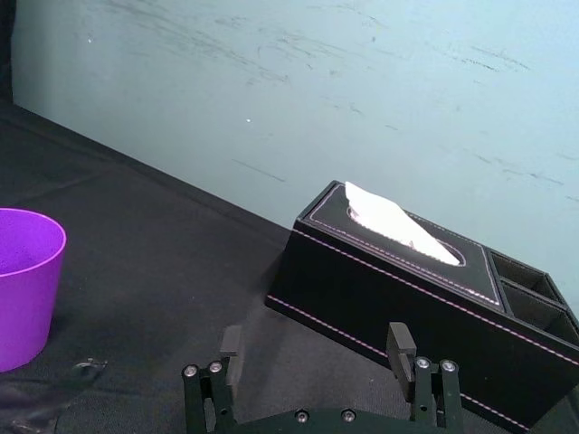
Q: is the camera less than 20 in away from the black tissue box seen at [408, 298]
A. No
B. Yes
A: B.
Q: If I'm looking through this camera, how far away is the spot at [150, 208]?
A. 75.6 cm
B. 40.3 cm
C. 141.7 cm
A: B.
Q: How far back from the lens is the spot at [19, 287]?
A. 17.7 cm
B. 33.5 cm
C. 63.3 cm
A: A.
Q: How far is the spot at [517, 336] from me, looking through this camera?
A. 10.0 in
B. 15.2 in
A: A.
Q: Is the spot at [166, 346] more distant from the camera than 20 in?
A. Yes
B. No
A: B.
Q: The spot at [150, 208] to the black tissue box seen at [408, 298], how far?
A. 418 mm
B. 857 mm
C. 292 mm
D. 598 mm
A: C.
